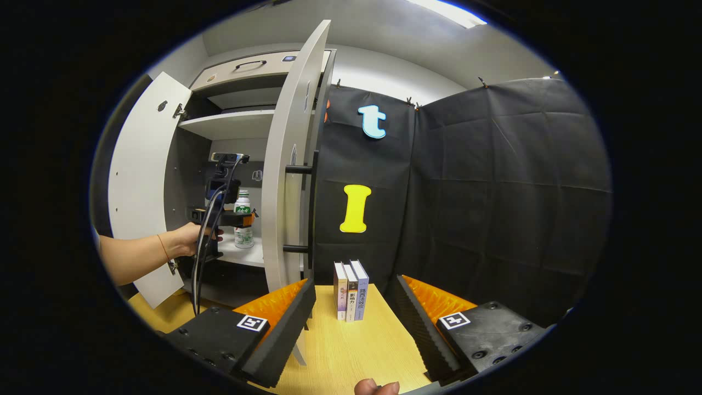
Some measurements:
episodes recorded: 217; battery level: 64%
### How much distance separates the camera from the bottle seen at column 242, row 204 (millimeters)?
471

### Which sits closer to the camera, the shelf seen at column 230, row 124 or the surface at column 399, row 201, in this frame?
shelf seen at column 230, row 124

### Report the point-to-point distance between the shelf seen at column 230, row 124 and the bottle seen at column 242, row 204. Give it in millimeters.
307

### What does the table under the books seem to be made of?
It seems to be made of light-coloured wood.

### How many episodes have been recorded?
217 episodes

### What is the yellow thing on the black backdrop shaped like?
A capital letter I

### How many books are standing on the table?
There are three books standing on the table.

